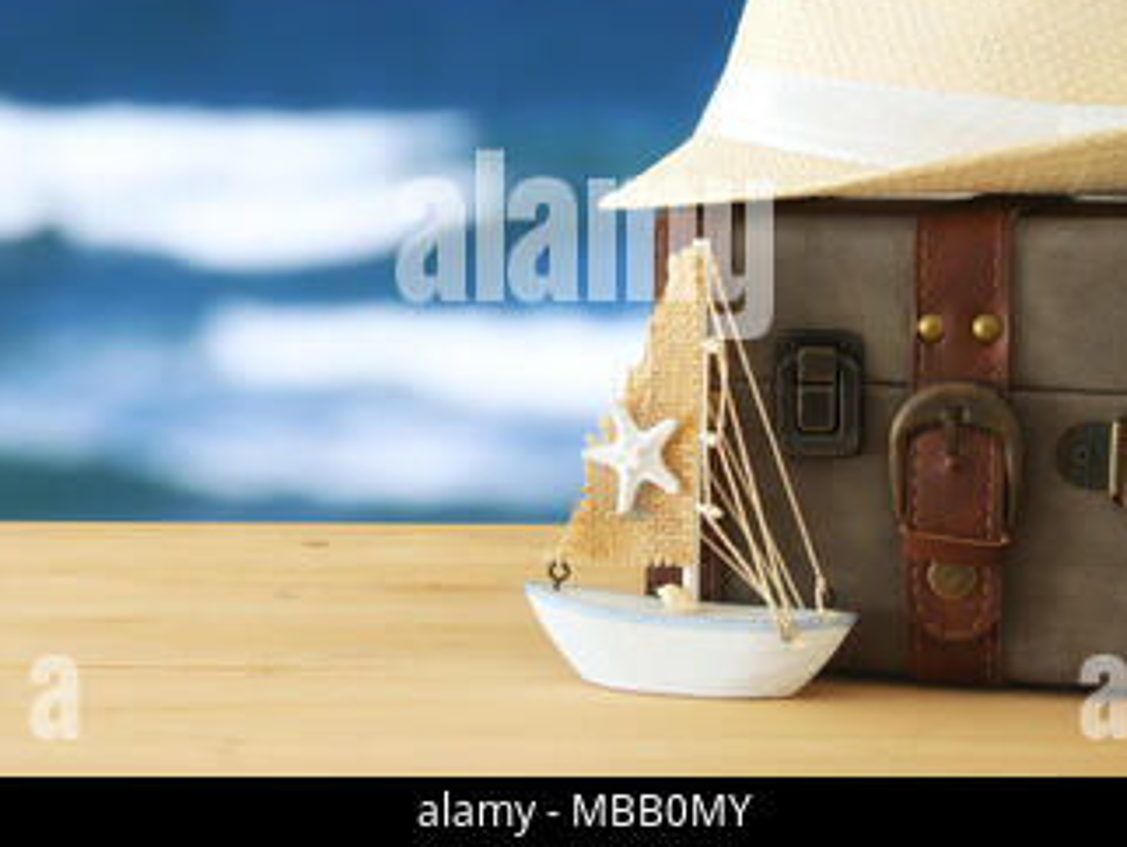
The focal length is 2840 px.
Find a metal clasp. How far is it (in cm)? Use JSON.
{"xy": [950, 421], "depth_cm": 106.1}
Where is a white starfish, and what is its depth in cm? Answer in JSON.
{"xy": [635, 456], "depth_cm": 107.9}
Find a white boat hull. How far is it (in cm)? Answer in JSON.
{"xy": [684, 645], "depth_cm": 105.8}
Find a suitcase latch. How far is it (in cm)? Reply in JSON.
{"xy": [820, 393], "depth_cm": 108.4}
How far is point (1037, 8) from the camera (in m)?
1.12
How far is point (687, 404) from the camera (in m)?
1.08
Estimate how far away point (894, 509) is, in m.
1.08
